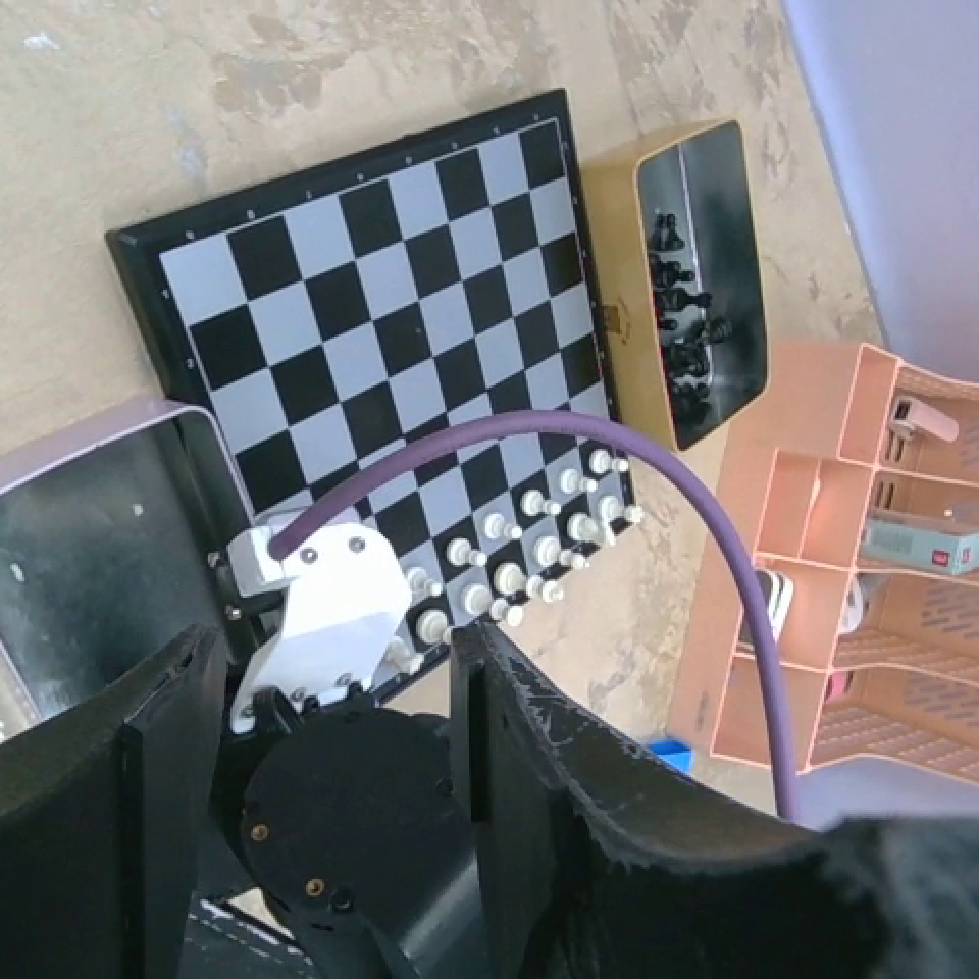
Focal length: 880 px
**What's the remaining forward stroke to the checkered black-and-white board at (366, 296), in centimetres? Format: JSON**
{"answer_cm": 28.9}

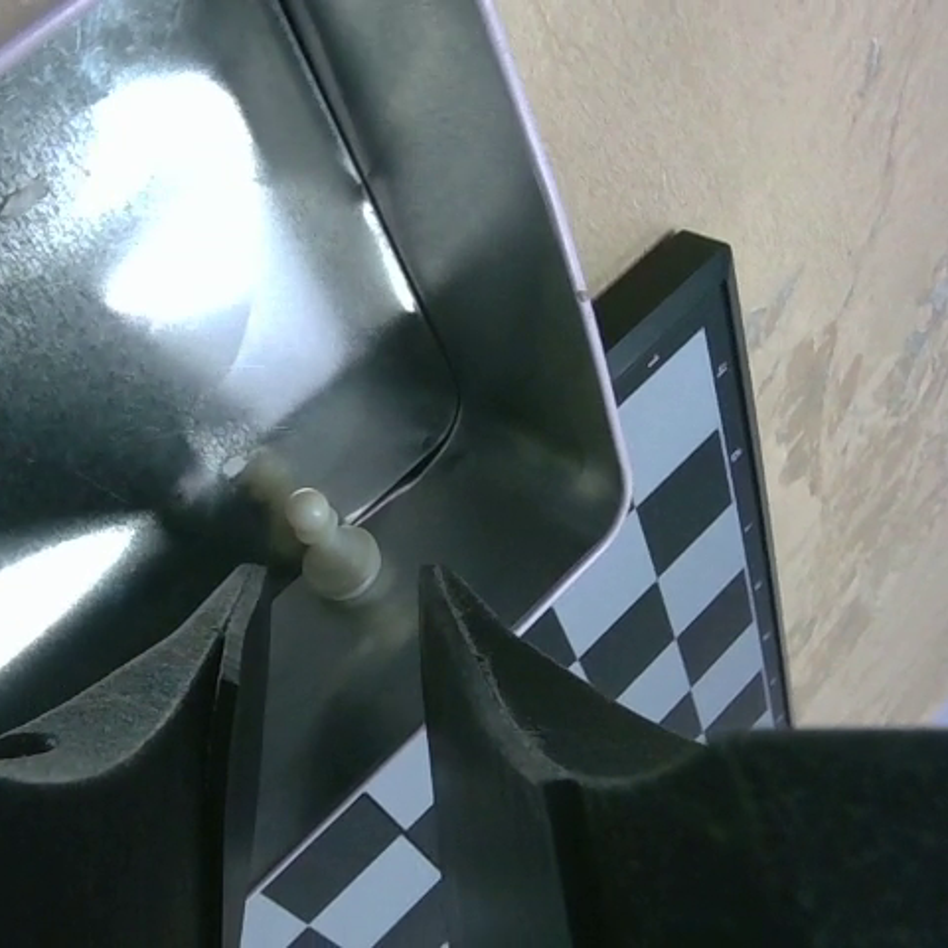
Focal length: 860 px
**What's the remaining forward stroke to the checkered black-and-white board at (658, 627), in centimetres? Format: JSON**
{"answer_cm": 4.1}

